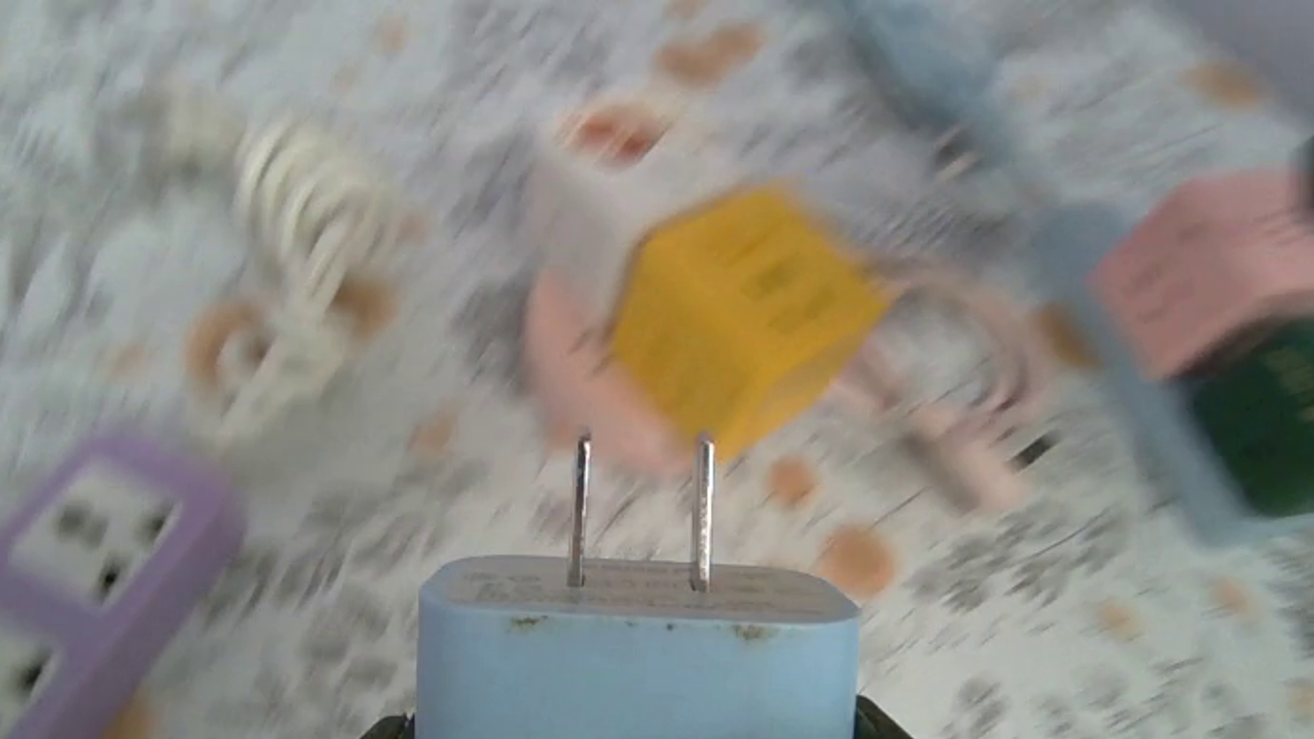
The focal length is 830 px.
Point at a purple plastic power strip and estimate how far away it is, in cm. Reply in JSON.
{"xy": [4, 637], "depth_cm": 21.9}
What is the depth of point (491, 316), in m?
0.337
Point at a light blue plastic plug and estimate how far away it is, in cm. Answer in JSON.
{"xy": [632, 665], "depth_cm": 7.1}
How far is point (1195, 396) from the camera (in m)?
0.331
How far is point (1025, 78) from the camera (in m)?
0.494
